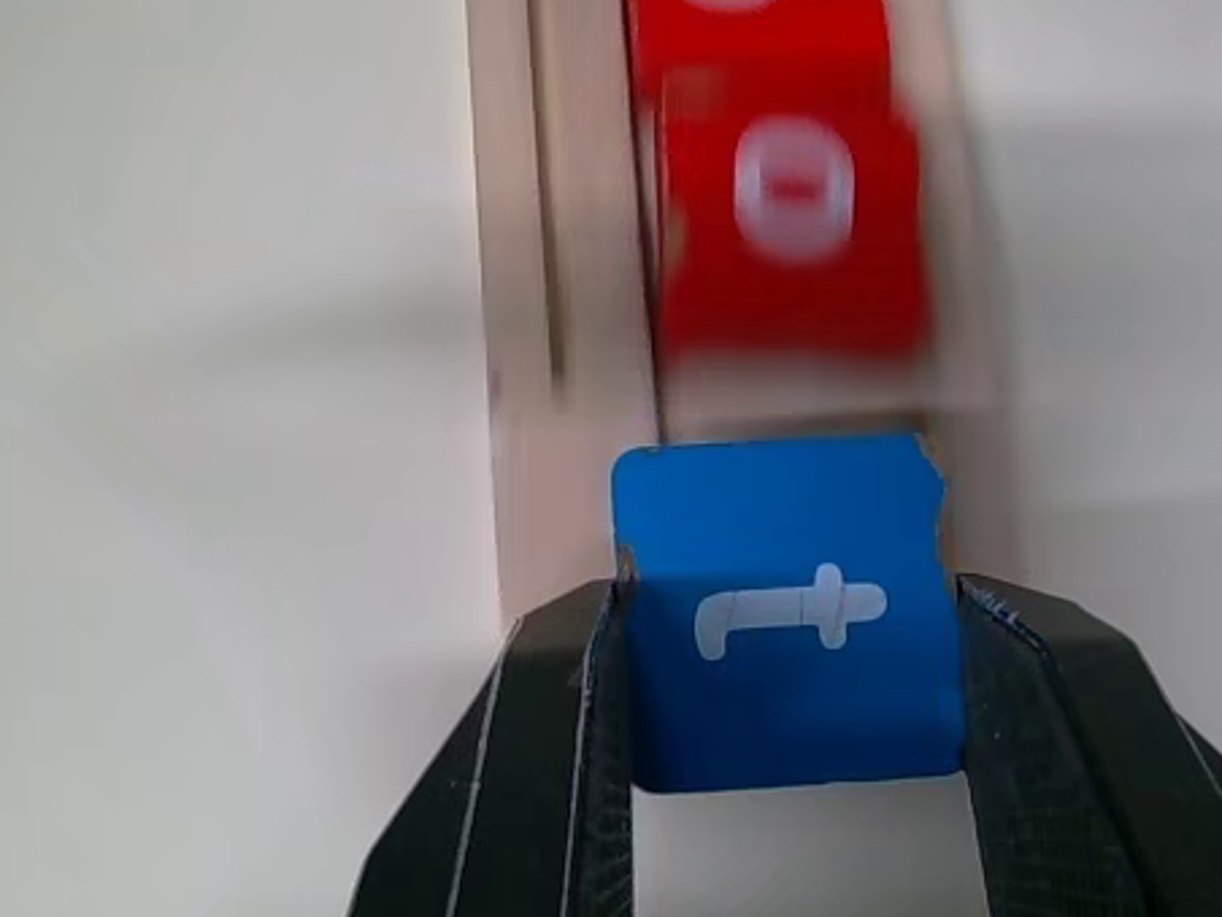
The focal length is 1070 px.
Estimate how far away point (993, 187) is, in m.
0.156
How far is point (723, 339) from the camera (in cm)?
13.3
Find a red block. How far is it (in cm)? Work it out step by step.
Position in the image: (793, 206)
Edges: (661, 228), (917, 228)
Apparent size = 917 - 661 = 256 px
Actual size ~ 3.3 cm
Distance from the camera = focal length * actual size / apparent size = 1070 * 3.3 / 256 = 13.8 cm
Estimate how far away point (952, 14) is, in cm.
16.0
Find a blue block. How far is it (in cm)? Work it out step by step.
Position in the image: (793, 618)
Edges: (776, 442), (800, 782)
Apparent size = sqrt((800 - 776)**2 + (782 - 442)**2) = 341 px
Actual size ~ 3.2 cm
Distance from the camera = focal length * actual size / apparent size = 1070 * 3.2 / 341 = 10.0 cm
